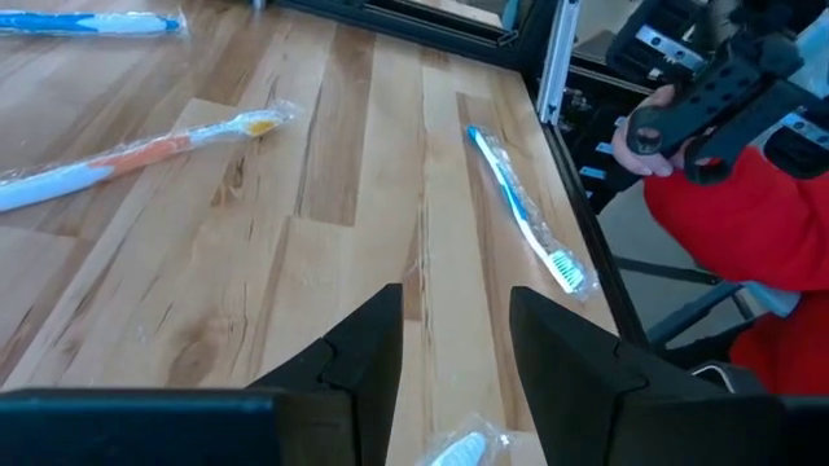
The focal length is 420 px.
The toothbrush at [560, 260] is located 0.198 meters from the end effector's fingertips.
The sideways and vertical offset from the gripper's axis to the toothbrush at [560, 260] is 0.087 meters right and 0.058 meters down.
